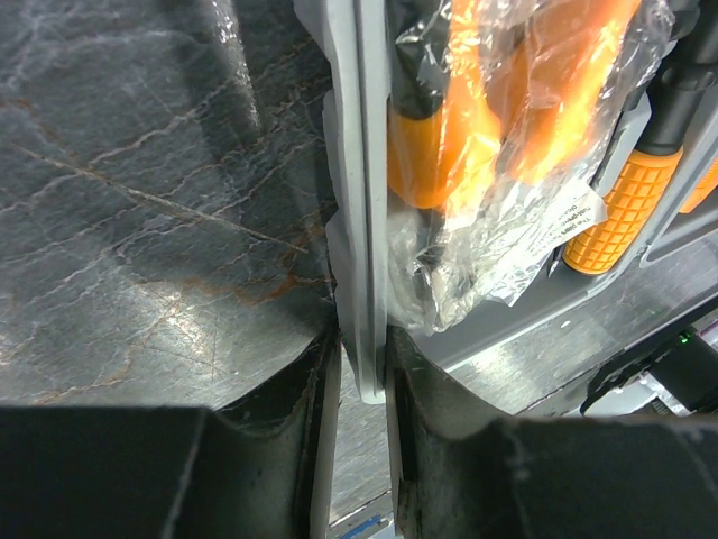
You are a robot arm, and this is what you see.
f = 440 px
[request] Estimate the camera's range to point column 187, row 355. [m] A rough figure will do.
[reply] Its depth is about 0.12 m.
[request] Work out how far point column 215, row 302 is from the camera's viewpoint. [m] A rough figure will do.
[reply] Approximately 0.11 m.
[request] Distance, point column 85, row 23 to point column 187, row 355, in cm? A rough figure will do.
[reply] About 9 cm apart.
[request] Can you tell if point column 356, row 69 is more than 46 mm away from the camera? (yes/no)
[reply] yes
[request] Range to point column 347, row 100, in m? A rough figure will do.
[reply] Somewhere near 0.07 m.
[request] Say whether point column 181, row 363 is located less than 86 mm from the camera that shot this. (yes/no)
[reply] no
